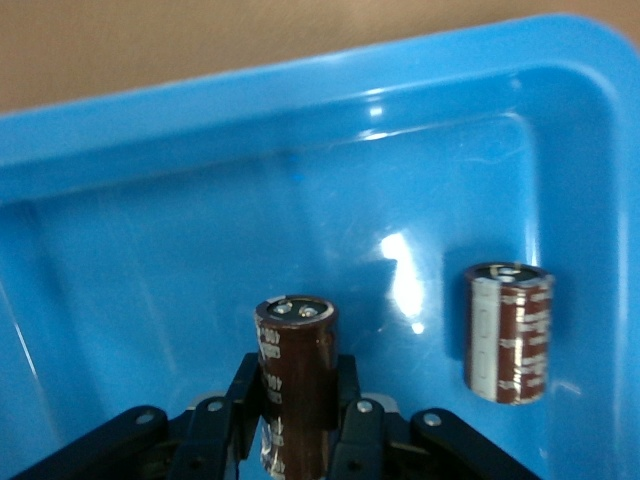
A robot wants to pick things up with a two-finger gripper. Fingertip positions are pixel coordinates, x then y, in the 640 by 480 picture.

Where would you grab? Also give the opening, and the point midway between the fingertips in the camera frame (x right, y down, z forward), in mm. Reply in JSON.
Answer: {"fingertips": [[478, 225], [502, 410]], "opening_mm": 82, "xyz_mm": [68, 32, 155]}

